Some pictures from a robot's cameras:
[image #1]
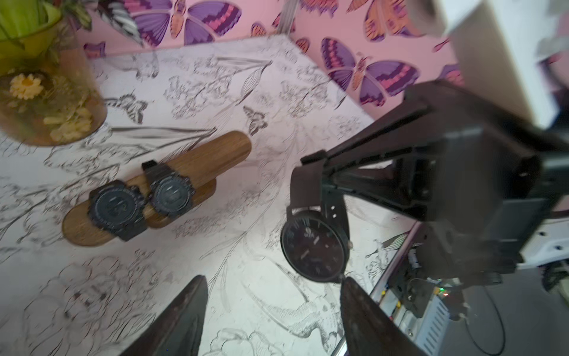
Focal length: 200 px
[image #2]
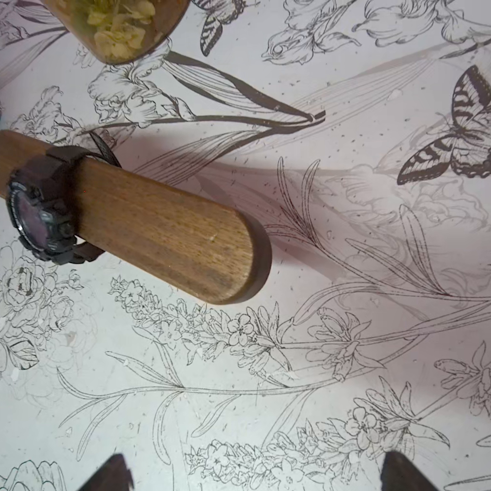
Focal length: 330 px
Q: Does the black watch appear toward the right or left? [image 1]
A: left
